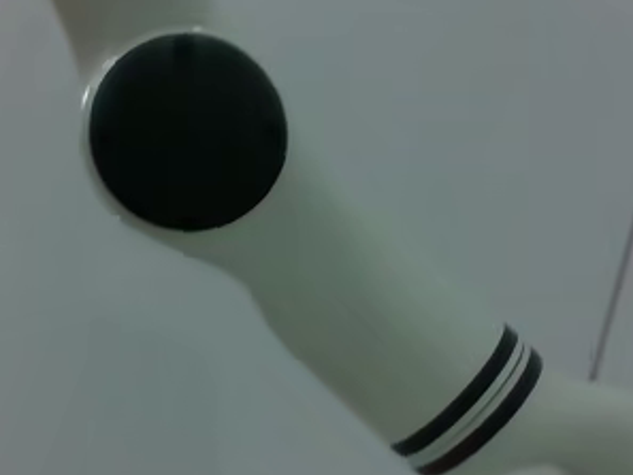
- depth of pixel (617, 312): 700mm
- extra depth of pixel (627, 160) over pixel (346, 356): 306mm
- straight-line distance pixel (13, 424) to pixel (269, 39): 253mm
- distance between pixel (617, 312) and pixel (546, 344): 41mm
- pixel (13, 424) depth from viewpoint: 702mm
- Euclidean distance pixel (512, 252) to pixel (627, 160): 77mm
